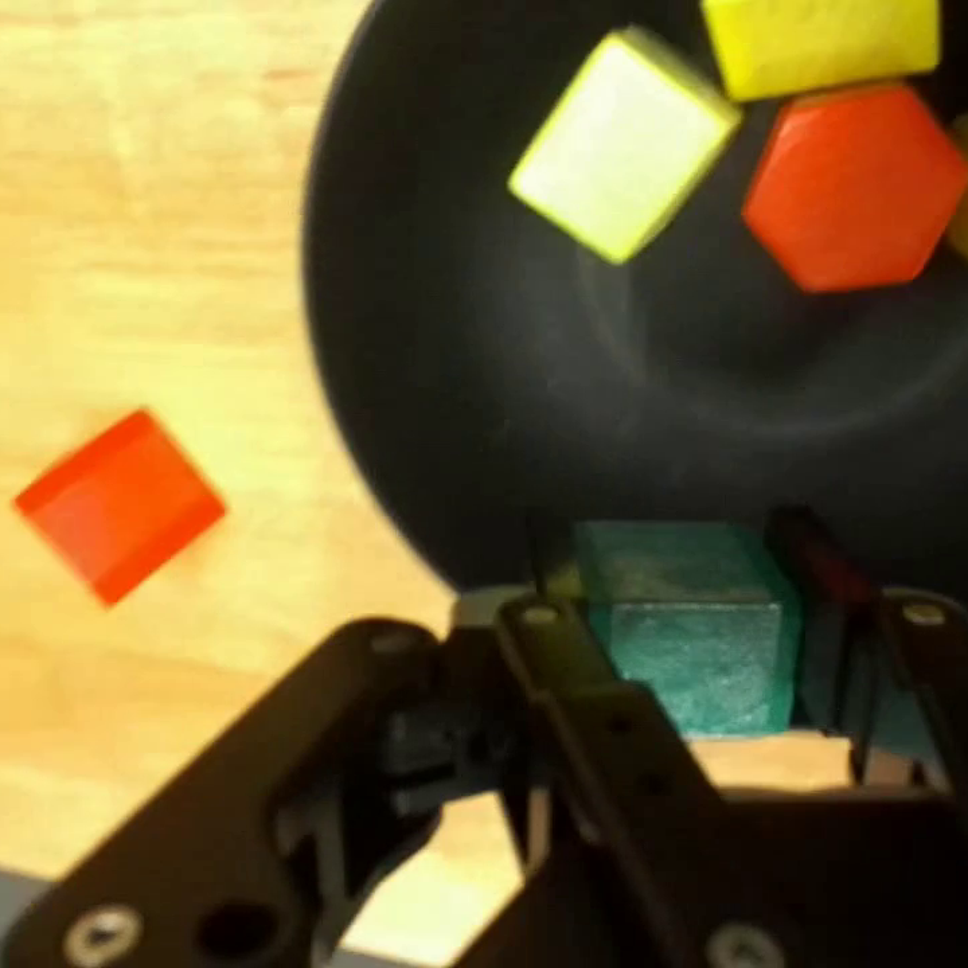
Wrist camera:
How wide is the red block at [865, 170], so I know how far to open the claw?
Approximately 3.6 centimetres.
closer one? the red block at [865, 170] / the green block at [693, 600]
The green block.
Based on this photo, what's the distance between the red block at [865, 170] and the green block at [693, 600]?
Approximately 9.0 centimetres.
